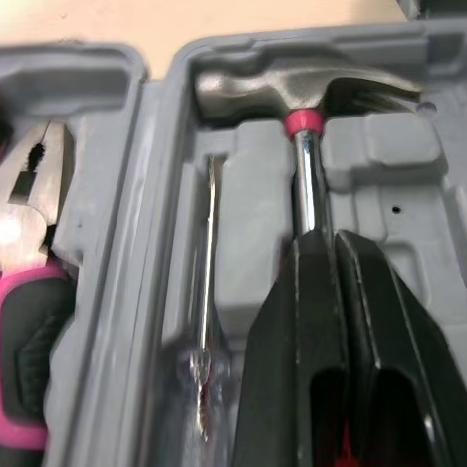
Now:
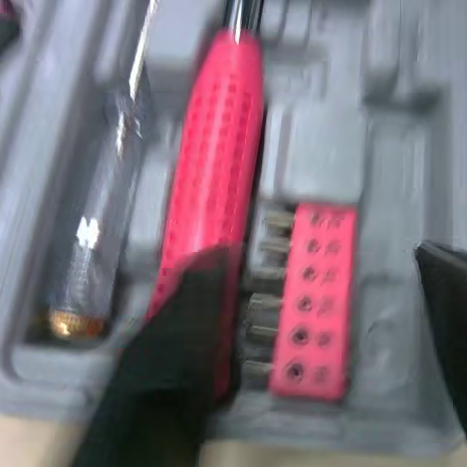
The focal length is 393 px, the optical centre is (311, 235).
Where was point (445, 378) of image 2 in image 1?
on the gripper
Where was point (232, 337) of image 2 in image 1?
out of view
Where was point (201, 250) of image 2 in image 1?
out of view
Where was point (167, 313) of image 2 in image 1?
on the gripper
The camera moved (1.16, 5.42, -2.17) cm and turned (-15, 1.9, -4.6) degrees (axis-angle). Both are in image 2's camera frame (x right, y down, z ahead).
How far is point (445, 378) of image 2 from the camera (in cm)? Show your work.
Same point in image 1: it moves with the camera, so can't triangulate
Depth by eye ≈ 8.1 cm
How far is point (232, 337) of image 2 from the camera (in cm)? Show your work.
Same point in image 1: out of view, so can't triangulate
Depth by eye ≈ 9.8 cm
